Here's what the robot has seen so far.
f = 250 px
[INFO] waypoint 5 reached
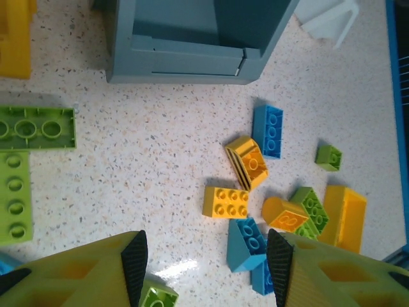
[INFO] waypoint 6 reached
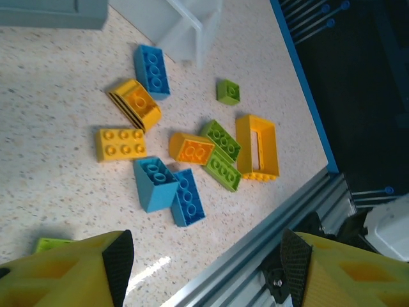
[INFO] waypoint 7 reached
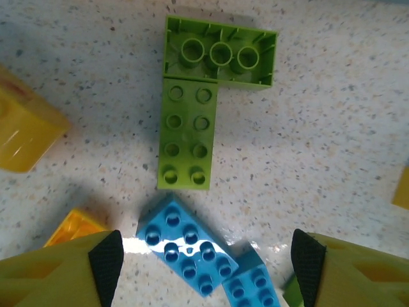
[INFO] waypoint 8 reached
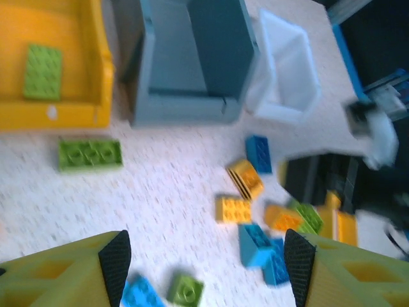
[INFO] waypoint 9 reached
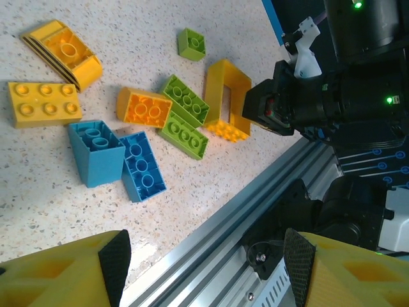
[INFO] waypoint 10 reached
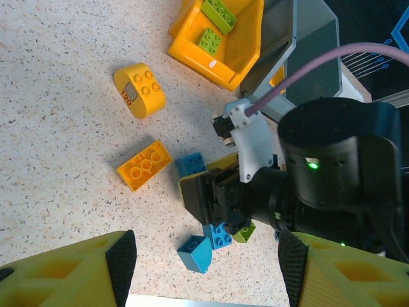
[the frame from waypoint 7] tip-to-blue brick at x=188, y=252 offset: left 1 cm; down 5 cm; forward 4 cm
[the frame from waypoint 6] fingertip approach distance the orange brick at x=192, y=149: 21 cm
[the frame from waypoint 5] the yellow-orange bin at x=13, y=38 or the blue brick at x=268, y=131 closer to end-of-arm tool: the yellow-orange bin
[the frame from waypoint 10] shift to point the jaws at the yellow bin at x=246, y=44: right 6 cm; up 5 cm
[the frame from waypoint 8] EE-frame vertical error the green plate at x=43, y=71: up 3 cm
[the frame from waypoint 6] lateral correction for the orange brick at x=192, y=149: left
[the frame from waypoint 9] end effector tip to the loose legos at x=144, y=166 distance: 17 cm
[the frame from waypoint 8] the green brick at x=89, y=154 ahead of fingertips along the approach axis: 17 cm
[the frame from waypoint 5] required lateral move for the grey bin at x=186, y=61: left
